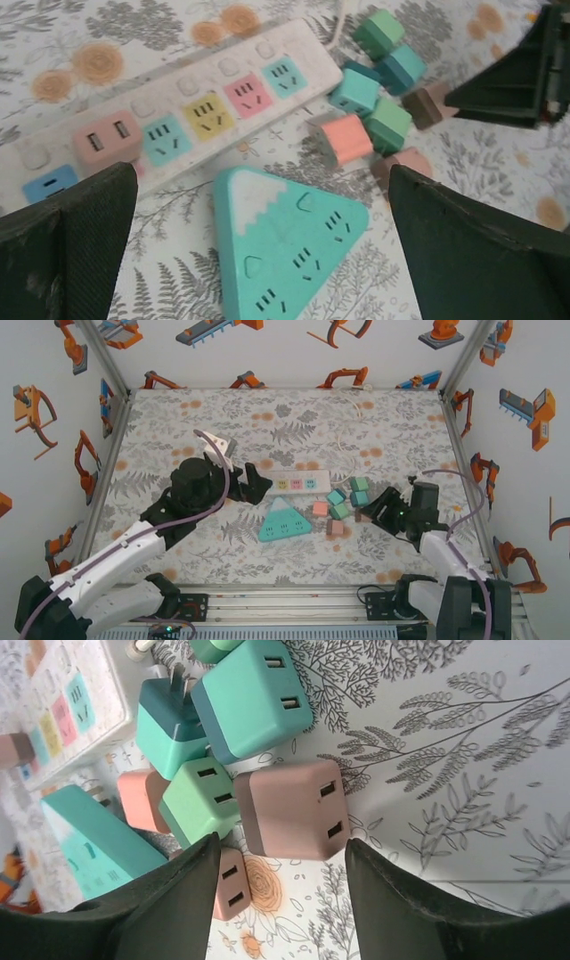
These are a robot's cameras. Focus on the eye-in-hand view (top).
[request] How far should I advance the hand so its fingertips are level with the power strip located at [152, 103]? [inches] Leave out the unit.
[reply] 5.4
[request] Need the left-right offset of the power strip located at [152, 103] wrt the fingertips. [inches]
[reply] left 3.4
